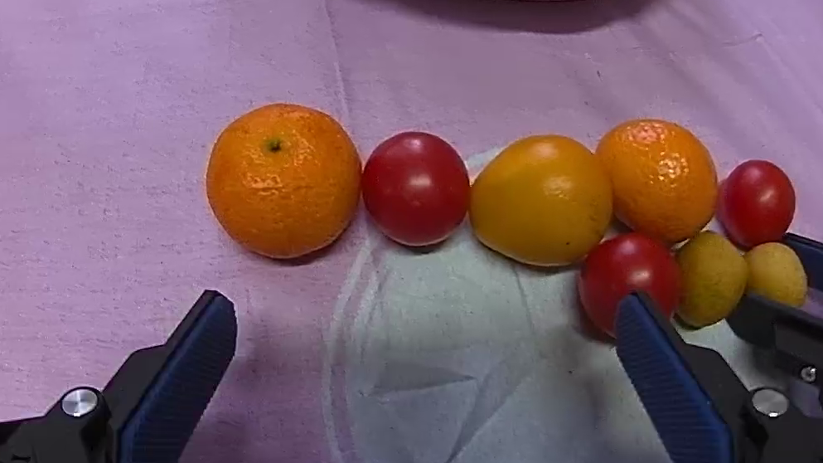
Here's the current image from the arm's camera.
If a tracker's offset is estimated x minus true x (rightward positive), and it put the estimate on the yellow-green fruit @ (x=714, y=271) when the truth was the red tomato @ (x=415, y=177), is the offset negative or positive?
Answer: positive
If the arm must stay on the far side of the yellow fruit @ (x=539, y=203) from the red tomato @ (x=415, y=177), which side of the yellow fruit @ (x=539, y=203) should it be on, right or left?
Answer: right
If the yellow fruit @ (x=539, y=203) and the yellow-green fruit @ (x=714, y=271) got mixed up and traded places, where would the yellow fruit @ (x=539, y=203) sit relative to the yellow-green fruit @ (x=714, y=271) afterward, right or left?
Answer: right
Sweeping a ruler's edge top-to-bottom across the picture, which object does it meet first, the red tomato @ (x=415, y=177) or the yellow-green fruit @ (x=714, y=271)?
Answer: the red tomato
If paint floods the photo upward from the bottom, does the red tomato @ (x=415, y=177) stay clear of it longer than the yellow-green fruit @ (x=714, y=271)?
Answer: yes
